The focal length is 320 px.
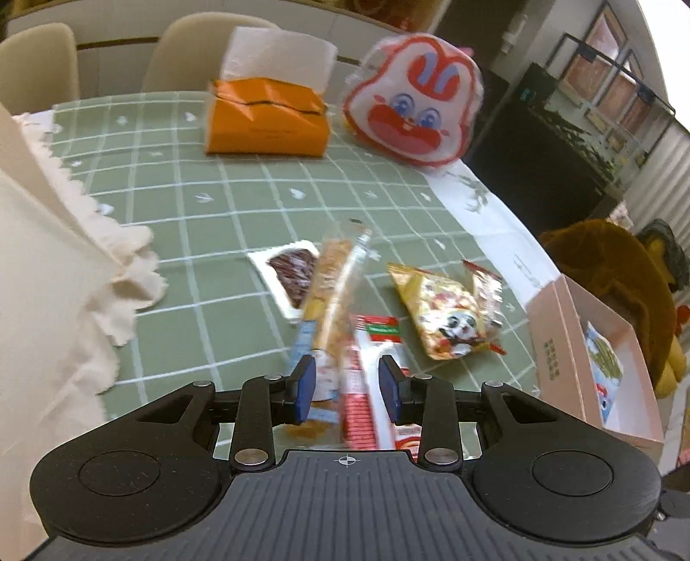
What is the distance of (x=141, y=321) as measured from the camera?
0.627ft

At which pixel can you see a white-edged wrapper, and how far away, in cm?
[293,272], 26.8 cm

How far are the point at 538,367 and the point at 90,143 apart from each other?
0.591m

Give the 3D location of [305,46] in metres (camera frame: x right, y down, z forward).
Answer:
(-0.048, -0.287, 0.310)

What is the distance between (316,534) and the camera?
4.1 cm

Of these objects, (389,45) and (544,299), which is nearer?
(544,299)

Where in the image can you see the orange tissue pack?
[265,117]

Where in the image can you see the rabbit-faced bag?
(414,104)

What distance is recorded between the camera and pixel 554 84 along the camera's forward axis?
1.526 metres

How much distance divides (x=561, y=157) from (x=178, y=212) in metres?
2.135

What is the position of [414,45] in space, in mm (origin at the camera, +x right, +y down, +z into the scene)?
(98, -341, 361)

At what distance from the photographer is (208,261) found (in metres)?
0.244

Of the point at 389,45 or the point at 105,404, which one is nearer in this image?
the point at 105,404

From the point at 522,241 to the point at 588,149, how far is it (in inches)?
70.71

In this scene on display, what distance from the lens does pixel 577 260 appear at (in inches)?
26.10

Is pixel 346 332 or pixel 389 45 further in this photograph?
pixel 389 45

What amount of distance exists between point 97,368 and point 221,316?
98mm

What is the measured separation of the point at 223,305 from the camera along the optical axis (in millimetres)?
225

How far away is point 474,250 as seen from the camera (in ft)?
1.307

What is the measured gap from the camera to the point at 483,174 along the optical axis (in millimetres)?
2125
